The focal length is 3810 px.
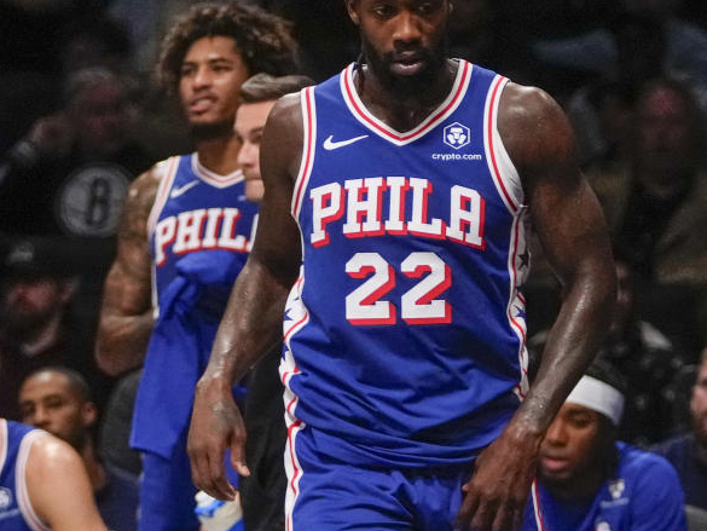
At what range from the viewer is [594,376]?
11.6 metres

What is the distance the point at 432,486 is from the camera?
7517mm

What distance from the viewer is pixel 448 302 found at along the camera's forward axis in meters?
7.52

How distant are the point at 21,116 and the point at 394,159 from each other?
41.3 feet

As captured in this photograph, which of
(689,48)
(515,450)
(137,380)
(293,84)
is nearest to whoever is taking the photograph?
(515,450)

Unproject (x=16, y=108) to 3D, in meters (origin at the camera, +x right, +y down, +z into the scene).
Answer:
(-1.78, -0.83, 20.05)

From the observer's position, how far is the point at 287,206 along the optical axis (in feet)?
26.1

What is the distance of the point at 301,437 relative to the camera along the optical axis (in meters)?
7.84

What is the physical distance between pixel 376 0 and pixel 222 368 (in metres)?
0.89

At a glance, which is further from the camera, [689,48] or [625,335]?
[689,48]

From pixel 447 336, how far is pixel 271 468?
81.0 inches

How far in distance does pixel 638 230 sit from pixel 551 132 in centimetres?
929

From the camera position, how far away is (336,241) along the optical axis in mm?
7605

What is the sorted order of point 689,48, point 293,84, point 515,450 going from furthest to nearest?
point 689,48, point 293,84, point 515,450

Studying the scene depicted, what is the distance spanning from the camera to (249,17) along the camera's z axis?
1107 centimetres

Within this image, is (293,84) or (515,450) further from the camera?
(293,84)

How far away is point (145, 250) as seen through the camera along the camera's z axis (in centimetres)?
1154

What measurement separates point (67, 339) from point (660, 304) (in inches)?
100

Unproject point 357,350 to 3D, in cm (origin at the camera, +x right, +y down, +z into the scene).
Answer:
(1, 17, 758)

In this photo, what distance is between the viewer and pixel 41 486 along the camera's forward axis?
10942mm

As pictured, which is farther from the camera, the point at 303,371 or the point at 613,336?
the point at 613,336

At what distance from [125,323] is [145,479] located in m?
0.58

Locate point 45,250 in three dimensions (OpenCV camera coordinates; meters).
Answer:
(-1.46, -0.07, 18.07)
